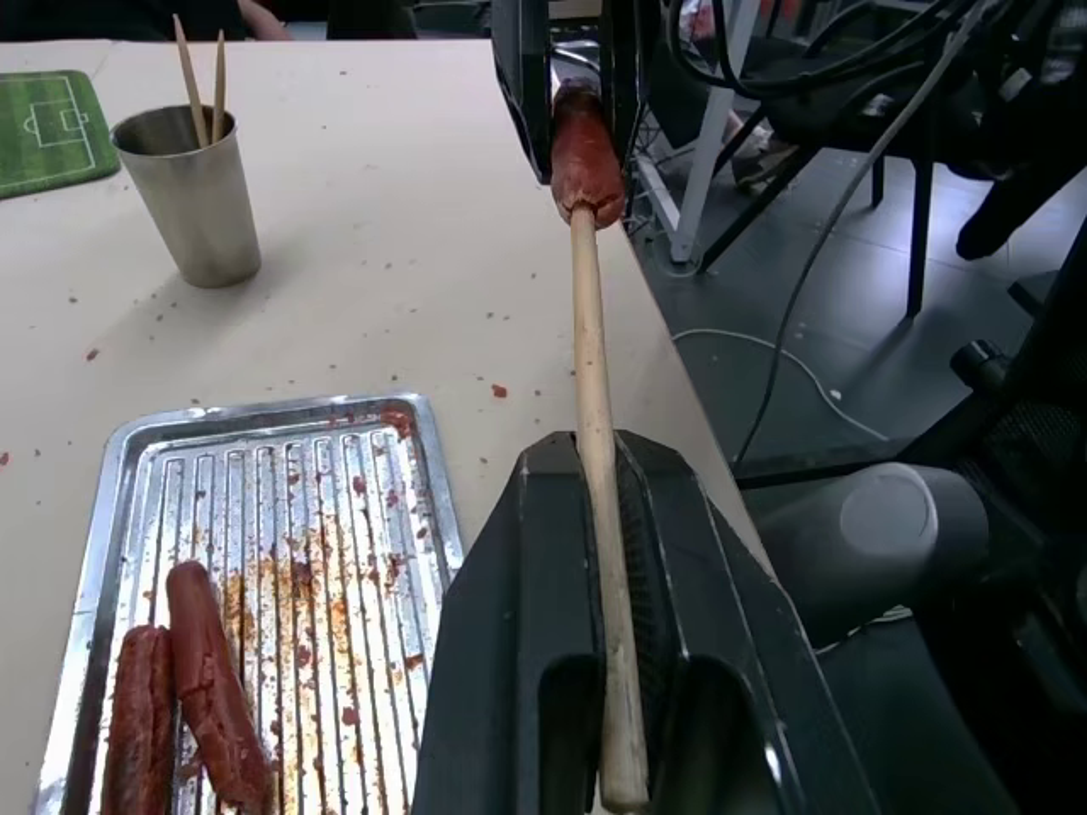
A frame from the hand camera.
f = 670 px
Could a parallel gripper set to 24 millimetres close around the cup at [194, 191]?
no
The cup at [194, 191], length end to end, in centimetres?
10 centimetres
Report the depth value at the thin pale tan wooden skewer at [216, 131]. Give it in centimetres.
36 centimetres
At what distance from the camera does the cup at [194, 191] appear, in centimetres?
34 centimetres
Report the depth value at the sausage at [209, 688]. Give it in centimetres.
21 centimetres
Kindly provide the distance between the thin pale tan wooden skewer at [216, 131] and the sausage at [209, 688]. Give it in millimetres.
288 millimetres
